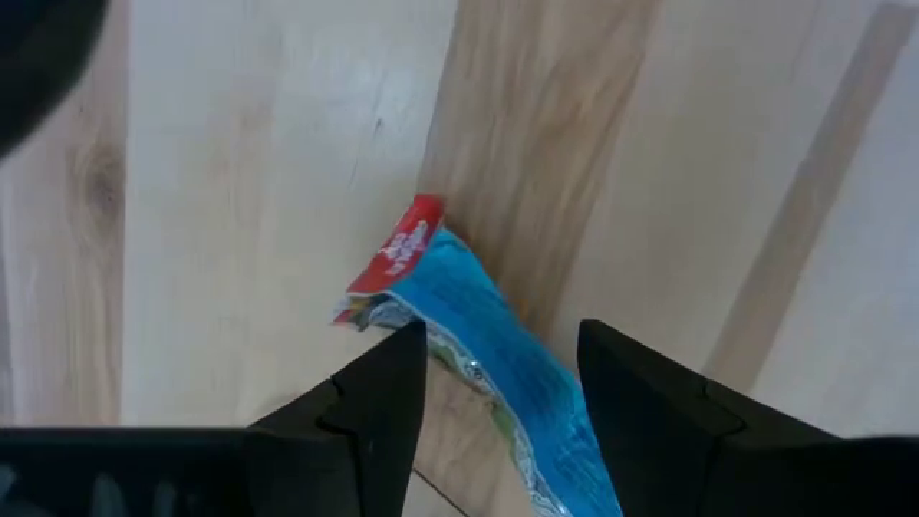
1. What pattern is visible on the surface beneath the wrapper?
The surface shows a wood grain pattern with lighter and darker strips.
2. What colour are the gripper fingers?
They are black.
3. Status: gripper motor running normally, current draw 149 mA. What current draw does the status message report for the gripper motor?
The reported current draw is 149 mA.
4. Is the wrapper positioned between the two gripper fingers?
Yes, it is.
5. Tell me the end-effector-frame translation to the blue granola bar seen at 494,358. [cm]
left 0.2 cm; down 0.7 cm; forward 0.5 cm
